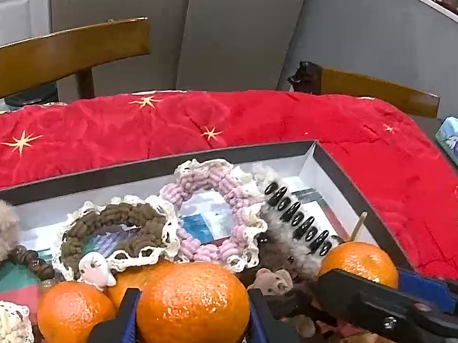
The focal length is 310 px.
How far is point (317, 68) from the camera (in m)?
0.448
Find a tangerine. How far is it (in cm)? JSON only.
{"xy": [192, 315], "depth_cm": 9.3}
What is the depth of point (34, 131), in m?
0.240
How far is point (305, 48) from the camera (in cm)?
103.7
